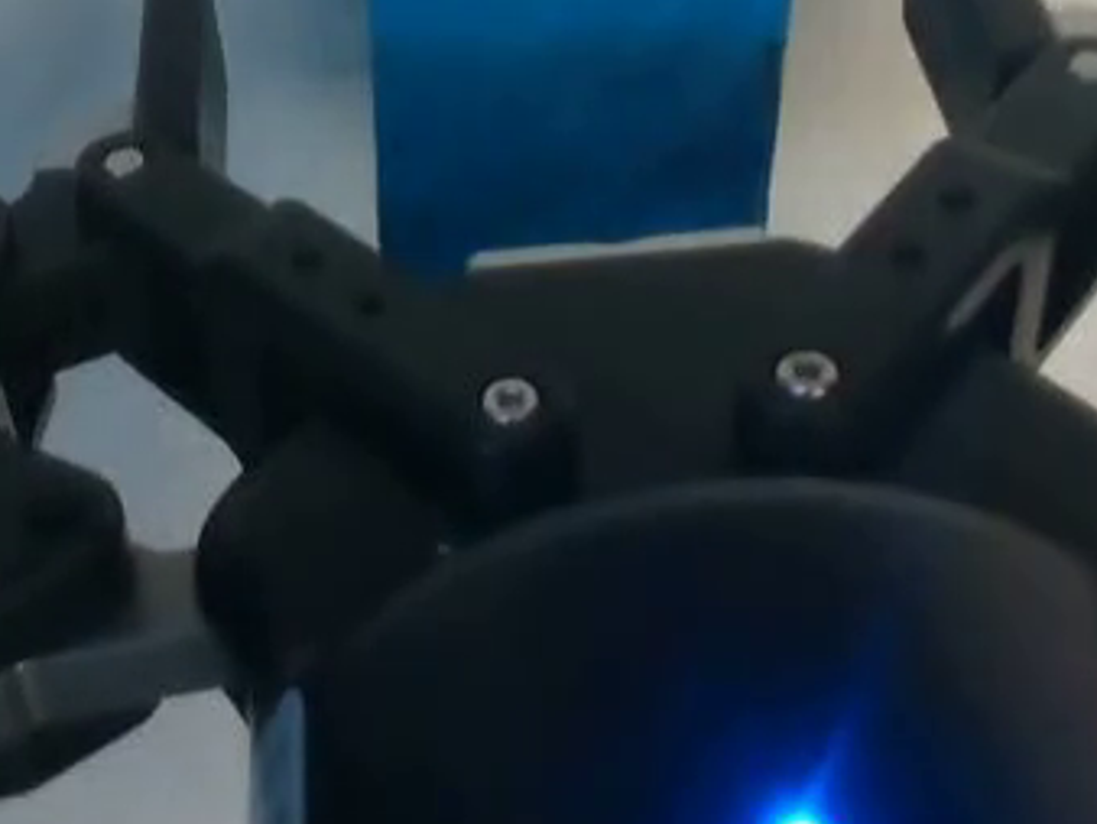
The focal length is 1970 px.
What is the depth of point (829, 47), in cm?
29.0
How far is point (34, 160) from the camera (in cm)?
30.7
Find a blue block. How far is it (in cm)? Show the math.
Location: (576, 1)
Edge pixels: (366, 19), (791, 8)
Apparent size = sqrt((791 - 366)^2 + (19 - 8)^2) = 425 px
Real size ≈ 4.7 cm
Depth = focal length * real size / apparent size = 1970 * 4.7 / 425 = 21.8 cm
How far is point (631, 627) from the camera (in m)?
0.113
